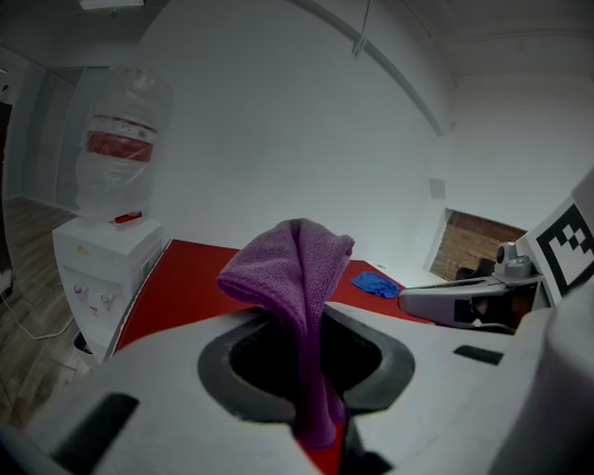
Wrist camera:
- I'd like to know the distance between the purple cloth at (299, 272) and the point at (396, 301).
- Roughly 0.798 m in a straight line.
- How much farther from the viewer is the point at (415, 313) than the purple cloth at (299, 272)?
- Estimated 0.029 m.
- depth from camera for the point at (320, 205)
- Looks like 0.871 m.
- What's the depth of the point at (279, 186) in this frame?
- Somewhere near 0.747 m.
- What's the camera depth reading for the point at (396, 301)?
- Estimated at 0.687 m.
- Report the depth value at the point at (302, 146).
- The depth is 0.720 m.
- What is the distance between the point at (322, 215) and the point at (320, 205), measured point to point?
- Roughly 0.057 m.
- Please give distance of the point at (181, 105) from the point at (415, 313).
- 0.888 m or so.
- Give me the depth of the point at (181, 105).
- 0.457 m from the camera.
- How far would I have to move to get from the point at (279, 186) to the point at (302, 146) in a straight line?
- It comes to 0.228 m.
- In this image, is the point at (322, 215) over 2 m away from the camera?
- No
